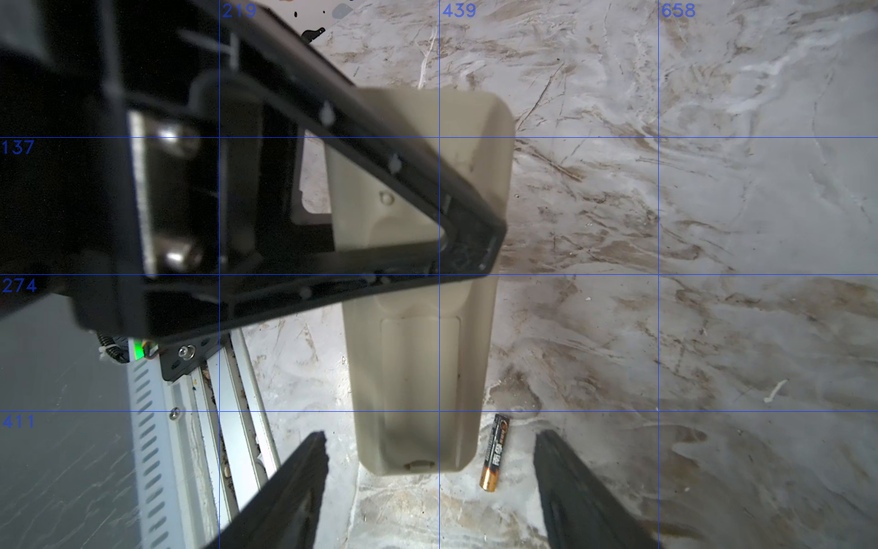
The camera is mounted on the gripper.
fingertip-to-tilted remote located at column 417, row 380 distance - 0.02 m
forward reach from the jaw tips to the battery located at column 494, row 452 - 0.07 m
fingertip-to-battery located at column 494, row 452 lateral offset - 0.04 m right
